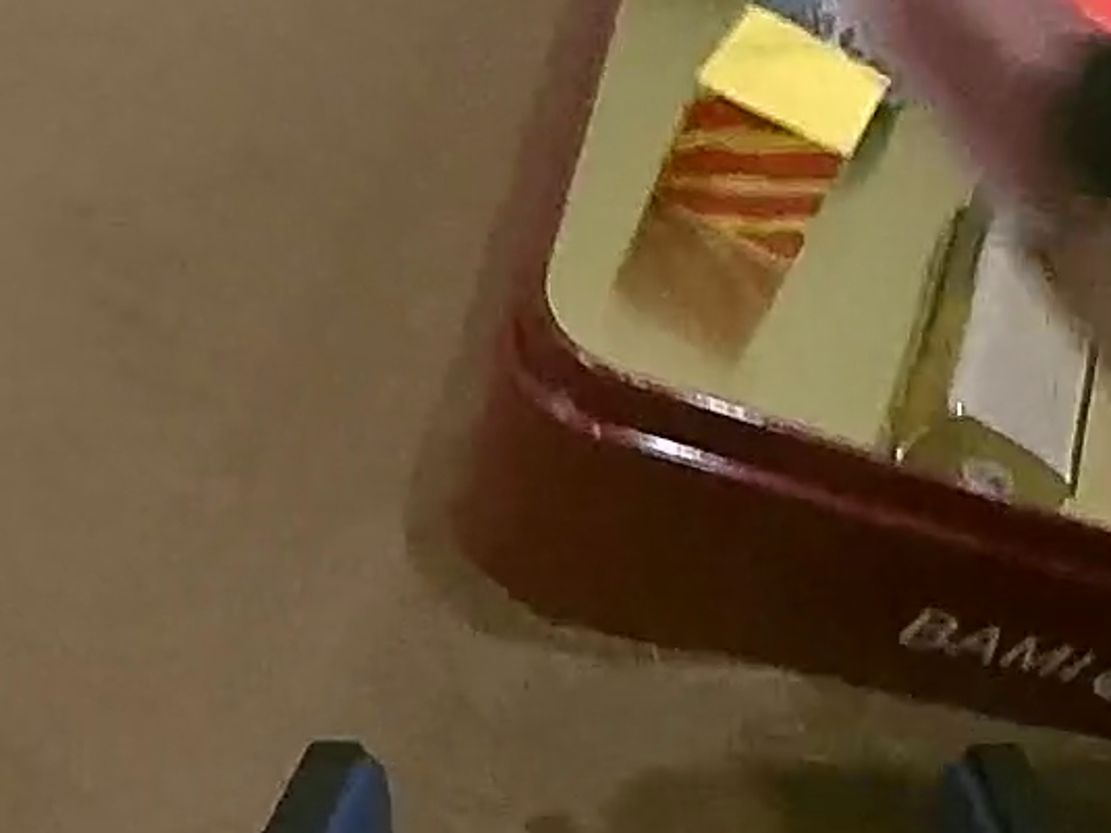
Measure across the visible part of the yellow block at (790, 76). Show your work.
Actual size ~ 3.0 cm
Endpoints: (722, 42), (871, 117)
Size in pixels = sqrt((871 - 722)**2 + (117 - 42)**2) = 167 px
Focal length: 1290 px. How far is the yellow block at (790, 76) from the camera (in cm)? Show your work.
Distance from the camera = focal length * actual size / size in pixels = 1290 * 3.0 / 167 = 23.2 cm
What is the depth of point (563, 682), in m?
0.201
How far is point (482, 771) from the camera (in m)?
0.195
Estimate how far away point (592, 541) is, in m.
0.177
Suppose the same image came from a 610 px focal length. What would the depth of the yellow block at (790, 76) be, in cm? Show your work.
Distance from the camera = focal length * actual size / size in pixels = 610 * 3.0 / 167 = 11.0 cm
